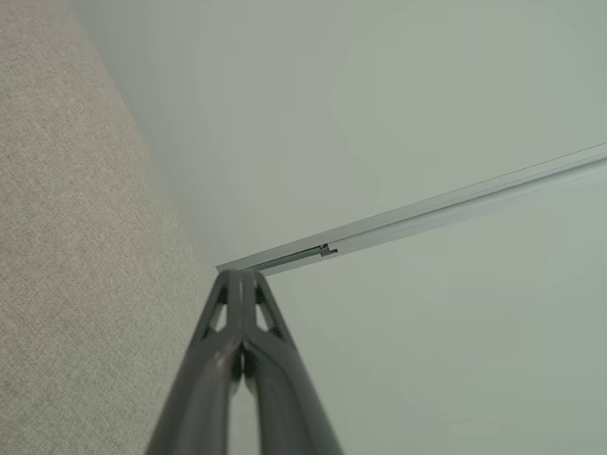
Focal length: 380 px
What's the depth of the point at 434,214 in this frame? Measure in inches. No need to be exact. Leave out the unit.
30

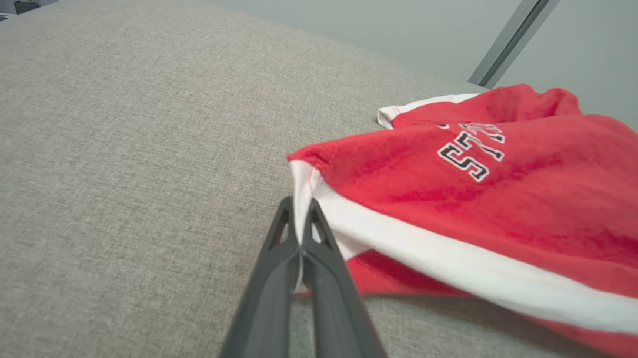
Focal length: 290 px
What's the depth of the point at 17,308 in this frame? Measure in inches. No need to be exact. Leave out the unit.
4

